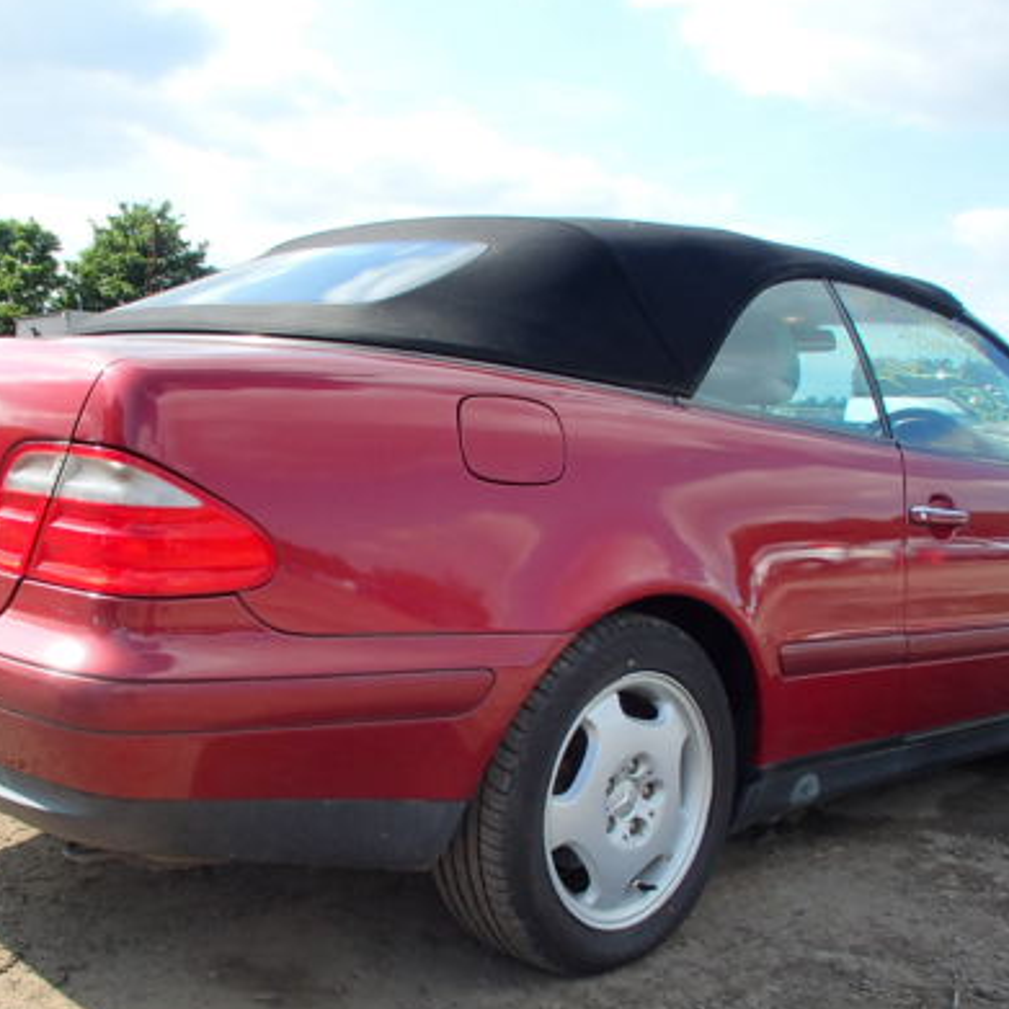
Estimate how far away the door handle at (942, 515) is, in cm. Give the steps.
Opposite edges: (908, 513), (970, 520)
Actual size ~ 12.8 cm
Apparent size = sqrt((970 - 908)**2 + (520 - 513)**2) = 62 px
Focal length ~ 1340 px
Distance = focal length * actual size / apparent size = 1340 * 12.8 / 62 = 276.6 cm
